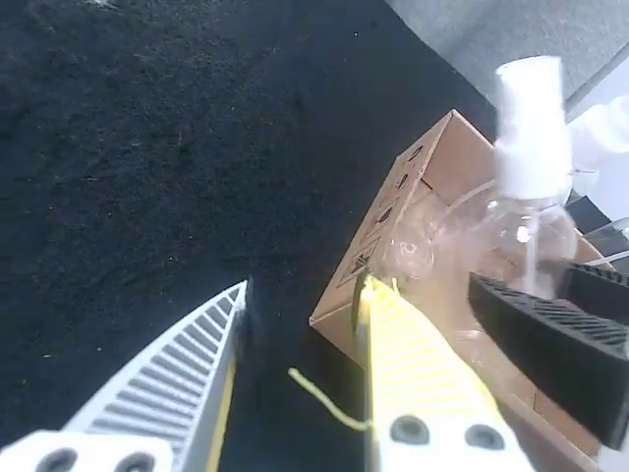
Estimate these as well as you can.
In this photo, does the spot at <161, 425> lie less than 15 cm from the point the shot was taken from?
yes
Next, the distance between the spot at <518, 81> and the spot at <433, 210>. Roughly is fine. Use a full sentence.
The real-world distance between the spot at <518, 81> and the spot at <433, 210> is approximately 15 cm.
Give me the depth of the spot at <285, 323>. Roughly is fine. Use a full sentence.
From where the picture was taken, the spot at <285, 323> is about 21 cm away.
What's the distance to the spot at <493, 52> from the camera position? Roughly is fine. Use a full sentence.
The distance between the lens and the spot at <493, 52> is 60 cm.
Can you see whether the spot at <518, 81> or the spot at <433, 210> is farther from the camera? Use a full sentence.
Of the spot at <518, 81> and the spot at <433, 210>, the one farther from the camera is the spot at <433, 210>.
